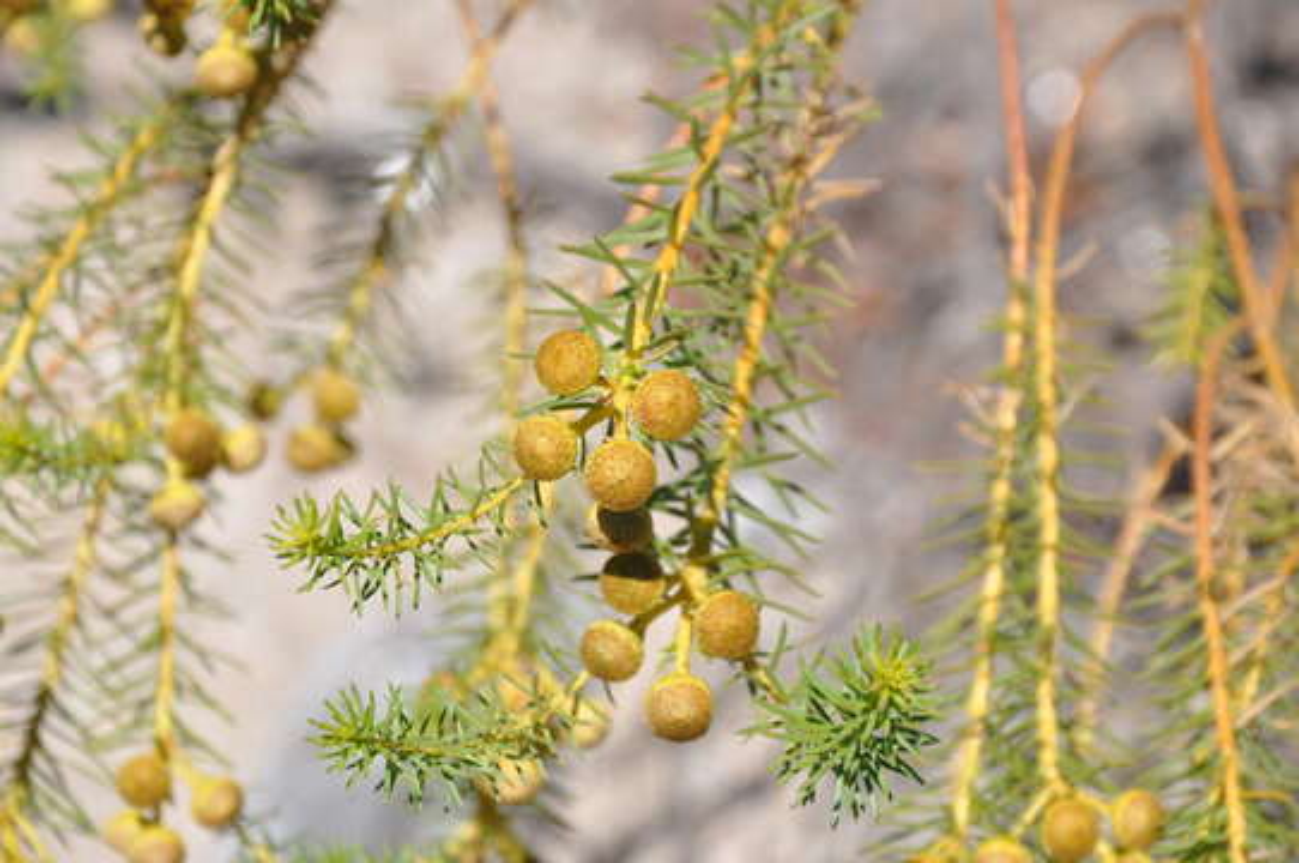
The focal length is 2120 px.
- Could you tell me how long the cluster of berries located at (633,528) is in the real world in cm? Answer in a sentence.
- The length of the cluster of berries located at (633,528) is about 3.8 cm.
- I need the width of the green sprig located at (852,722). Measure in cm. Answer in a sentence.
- The real-world width of the green sprig located at (852,722) is close to 1.7 cm.
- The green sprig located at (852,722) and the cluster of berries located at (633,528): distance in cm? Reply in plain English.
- Straight-line distance, the green sprig located at (852,722) to the cluster of berries located at (633,528): 2.6 cm.
